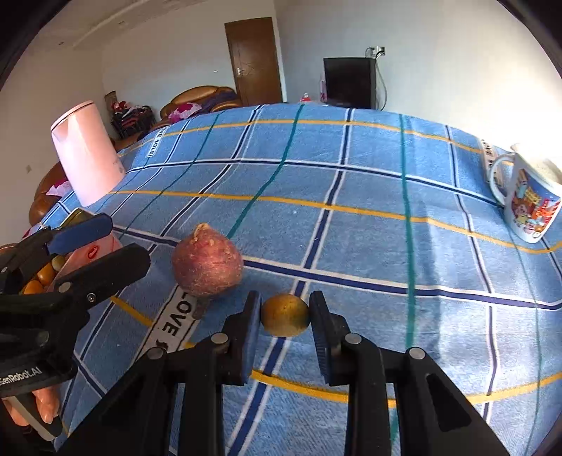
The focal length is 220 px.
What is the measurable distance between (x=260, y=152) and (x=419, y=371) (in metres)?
0.30

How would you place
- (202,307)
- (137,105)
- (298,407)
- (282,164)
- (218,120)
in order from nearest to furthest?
1. (298,407)
2. (202,307)
3. (282,164)
4. (218,120)
5. (137,105)

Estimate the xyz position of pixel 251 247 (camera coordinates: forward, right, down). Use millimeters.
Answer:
(179, -27, 5)

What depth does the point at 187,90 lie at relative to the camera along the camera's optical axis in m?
2.91

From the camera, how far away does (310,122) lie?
0.28m

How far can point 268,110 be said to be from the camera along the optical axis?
11.96 inches

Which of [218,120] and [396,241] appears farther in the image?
[218,120]

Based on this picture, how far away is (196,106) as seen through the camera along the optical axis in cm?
268.7

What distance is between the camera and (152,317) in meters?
0.14

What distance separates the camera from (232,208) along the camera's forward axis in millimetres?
219

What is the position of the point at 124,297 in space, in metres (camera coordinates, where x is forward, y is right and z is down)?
(0.151, -0.144, 0.050)

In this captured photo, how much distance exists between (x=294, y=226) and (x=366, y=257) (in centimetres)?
6.8

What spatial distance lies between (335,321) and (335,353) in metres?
0.02

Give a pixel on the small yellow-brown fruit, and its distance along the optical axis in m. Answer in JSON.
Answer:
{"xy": [285, 315], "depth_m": 0.103}

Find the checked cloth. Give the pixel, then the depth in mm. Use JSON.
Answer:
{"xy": [351, 228], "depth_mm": 179}

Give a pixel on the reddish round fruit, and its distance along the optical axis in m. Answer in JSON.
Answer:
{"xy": [207, 261], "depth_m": 0.120}

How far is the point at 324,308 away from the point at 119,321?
0.545ft

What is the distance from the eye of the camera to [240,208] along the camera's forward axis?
0.707ft

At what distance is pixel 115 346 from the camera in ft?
0.39

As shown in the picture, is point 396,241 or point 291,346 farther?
point 396,241
